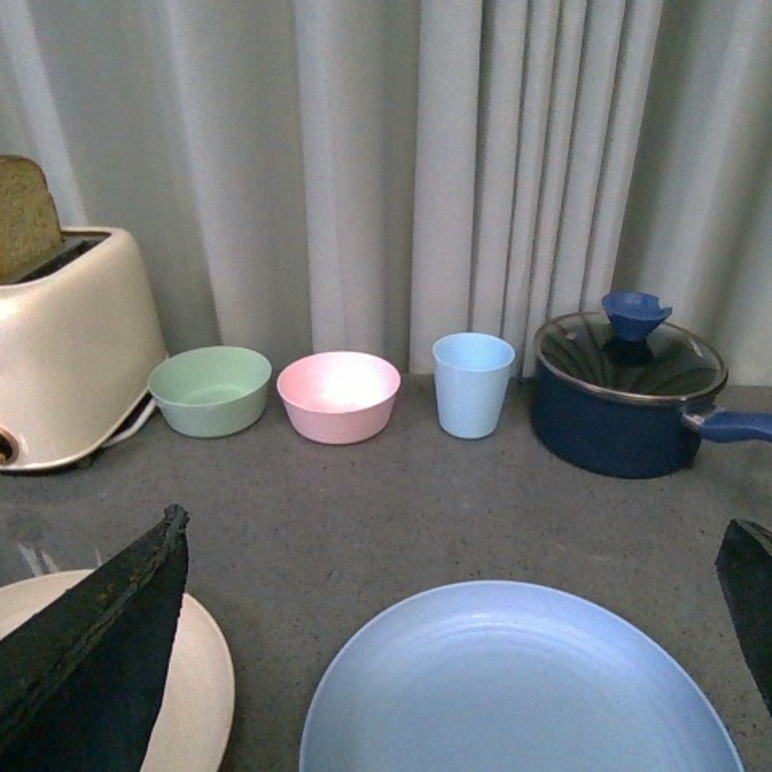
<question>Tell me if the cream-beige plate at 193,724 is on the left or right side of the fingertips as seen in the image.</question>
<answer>Left.</answer>
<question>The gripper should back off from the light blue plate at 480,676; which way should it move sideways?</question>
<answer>Left.</answer>
